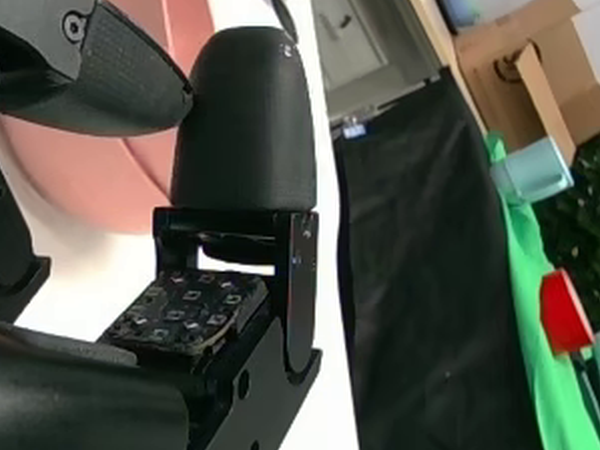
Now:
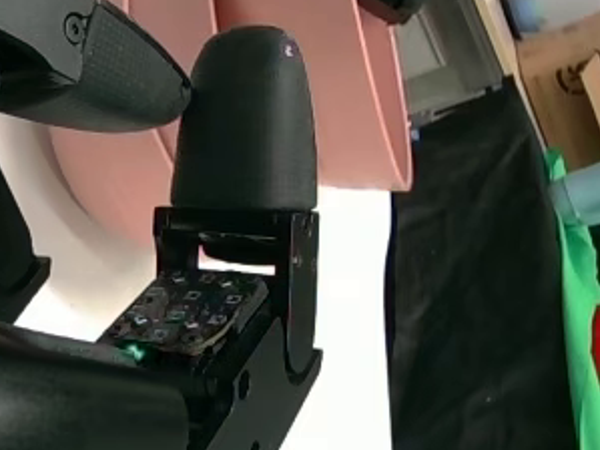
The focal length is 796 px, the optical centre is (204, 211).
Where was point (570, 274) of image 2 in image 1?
[516, 249]
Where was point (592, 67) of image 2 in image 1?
[527, 56]
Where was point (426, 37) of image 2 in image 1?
[366, 37]
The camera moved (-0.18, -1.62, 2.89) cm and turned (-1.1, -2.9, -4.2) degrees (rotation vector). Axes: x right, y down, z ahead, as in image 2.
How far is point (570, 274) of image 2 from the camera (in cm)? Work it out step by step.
Same point in image 1: (516, 249)
Lens distortion: small
With the camera's turn undone = (516, 249) rotated by (1.1, 2.9, 4.2) degrees = (560, 259)
Parallax in y = 259 - 274 = -15 px
Pixels from centre = 259 - 211 = 48 px
Depth = (focal length * move down - pixels from centre * move ahead) / parallax = (796 * (-1.62) - 48 * 2.89) / (-15) = (-1289.52 - 138.72) / (-15) = -1428.24 / (-15) = 95.2 cm
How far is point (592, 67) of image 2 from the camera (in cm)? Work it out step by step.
Same point in image 1: (527, 56)
Lens distortion: small
With the camera's turn undone = (527, 56) rotated by (1.1, 2.9, 4.2) degrees = (588, 63)
Parallax in x = 588 - 592 = -4 px, too small to triangulate
Estimated depth ≈ 183.6 cm
